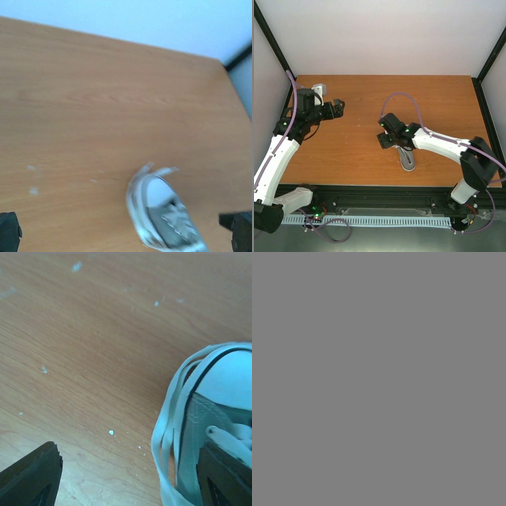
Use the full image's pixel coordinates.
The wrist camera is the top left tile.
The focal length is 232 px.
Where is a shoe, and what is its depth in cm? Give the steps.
Pixel: (164, 216)
Edge pixels: (140, 240), (191, 219)
Apparent size = √((191 − 140)² + (240 − 219)²) = 55 px
Physical size ≈ 9.5 cm
Depth = focal length × physical size / apparent size = 232 × 9.5 / 55 = 40.1 cm
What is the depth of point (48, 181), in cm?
37.5
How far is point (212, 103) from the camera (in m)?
0.689
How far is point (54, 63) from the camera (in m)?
0.488
